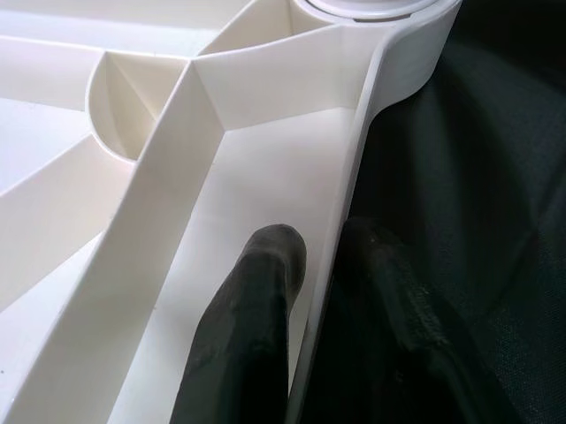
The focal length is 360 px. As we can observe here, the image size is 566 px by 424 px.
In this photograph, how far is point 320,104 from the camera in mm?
157

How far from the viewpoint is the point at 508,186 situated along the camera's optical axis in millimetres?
122

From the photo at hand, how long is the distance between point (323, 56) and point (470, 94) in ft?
0.211

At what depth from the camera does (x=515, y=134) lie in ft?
0.434

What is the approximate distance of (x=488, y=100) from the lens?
14.3cm

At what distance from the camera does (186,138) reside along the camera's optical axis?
0.465 feet

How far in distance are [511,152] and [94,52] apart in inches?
6.71

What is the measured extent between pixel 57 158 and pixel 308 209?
9.6cm

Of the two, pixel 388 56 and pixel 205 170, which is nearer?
pixel 388 56

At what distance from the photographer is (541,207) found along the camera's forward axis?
11.6 centimetres

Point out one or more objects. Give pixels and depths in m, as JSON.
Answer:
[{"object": "round corner socket", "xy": [389, 36], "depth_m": 0.118}]

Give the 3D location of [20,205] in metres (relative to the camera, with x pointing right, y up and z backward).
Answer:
(-0.099, 0.003, -0.131)

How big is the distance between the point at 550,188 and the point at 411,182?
0.147 feet

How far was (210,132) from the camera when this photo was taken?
159mm

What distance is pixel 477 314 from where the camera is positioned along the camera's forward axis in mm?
102

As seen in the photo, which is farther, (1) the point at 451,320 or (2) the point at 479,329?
(2) the point at 479,329

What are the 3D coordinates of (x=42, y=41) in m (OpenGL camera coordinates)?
(-0.109, 0.076, -0.156)

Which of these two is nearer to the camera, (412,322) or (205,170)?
(412,322)
